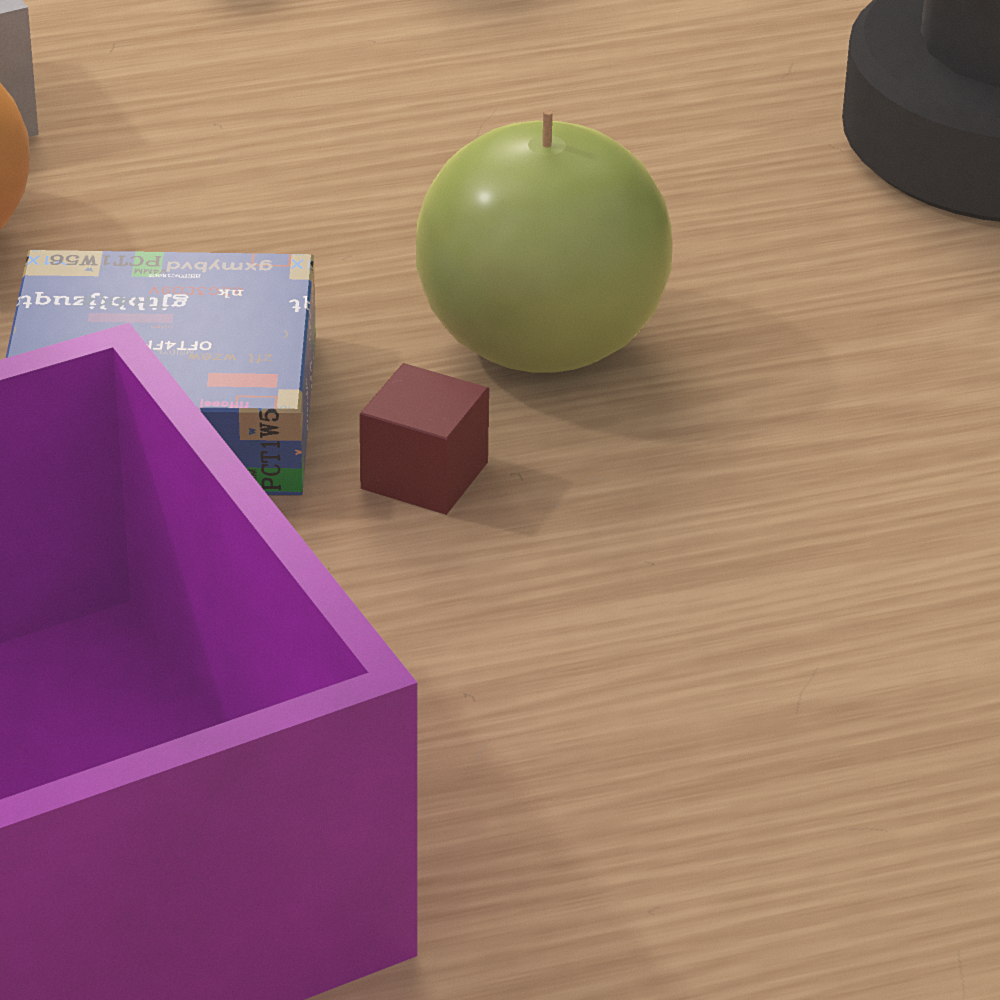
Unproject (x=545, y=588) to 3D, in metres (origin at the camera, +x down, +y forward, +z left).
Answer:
(0.022, 0.823, -0.012)

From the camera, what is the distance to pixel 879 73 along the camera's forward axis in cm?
96.0

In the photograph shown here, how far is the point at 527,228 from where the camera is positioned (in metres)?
0.853

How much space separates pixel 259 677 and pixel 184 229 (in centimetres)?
24.5

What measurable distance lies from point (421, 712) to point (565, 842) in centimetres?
5.6

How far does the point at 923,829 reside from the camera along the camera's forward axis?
2.480 feet

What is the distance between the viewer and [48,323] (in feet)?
2.828

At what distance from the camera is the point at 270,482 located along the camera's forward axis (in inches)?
33.37

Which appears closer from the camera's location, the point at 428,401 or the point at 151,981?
the point at 151,981

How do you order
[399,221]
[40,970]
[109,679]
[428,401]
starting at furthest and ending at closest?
1. [399,221]
2. [428,401]
3. [109,679]
4. [40,970]

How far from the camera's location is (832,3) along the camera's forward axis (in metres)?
1.061

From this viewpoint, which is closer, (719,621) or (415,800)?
(415,800)

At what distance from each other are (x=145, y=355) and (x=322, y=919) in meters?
0.146

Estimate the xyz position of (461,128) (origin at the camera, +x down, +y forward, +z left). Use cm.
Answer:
(-11.4, 99.7, 1.2)

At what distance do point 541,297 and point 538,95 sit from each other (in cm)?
17.2

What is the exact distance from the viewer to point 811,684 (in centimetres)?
79.5

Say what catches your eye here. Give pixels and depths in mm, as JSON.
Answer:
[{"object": "cube", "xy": [424, 438], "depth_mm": 833}]

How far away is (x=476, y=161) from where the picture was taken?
2.849 ft
